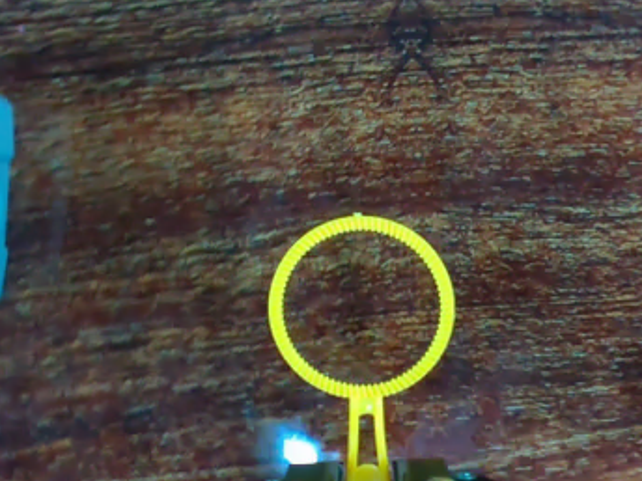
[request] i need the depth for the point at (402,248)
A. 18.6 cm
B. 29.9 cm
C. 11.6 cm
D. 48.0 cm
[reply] B. 29.9 cm
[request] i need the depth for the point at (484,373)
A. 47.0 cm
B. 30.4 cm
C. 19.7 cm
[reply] B. 30.4 cm
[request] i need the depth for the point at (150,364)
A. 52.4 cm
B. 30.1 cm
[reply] B. 30.1 cm
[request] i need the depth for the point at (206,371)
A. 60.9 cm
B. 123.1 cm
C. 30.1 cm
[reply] C. 30.1 cm
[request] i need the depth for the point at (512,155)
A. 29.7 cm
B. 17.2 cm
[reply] A. 29.7 cm
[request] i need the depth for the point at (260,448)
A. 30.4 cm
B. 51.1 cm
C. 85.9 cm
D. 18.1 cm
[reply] A. 30.4 cm
